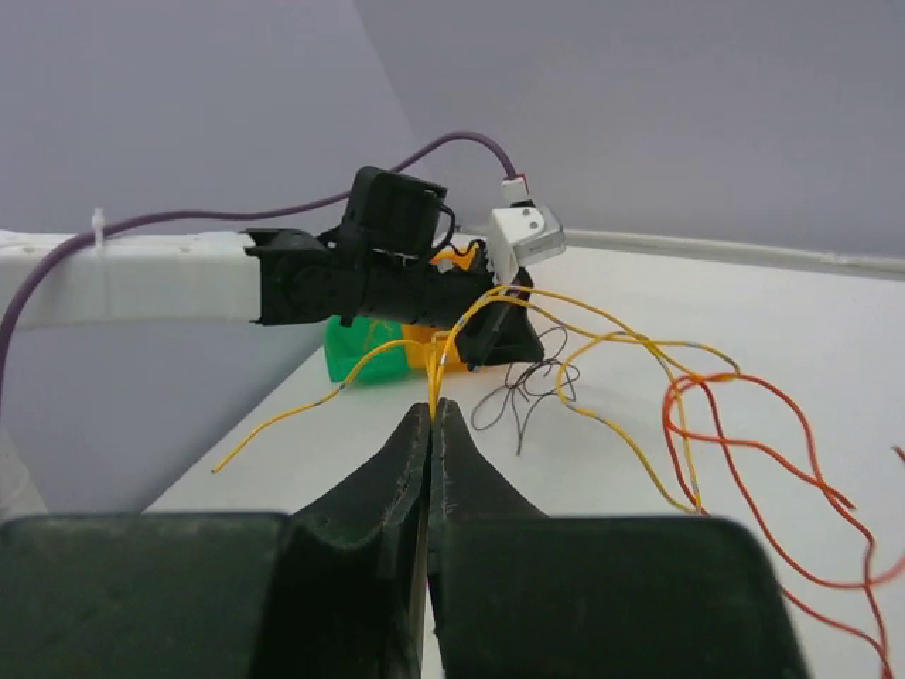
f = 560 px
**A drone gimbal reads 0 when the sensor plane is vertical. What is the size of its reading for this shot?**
35°.

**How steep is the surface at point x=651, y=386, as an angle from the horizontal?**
0°.

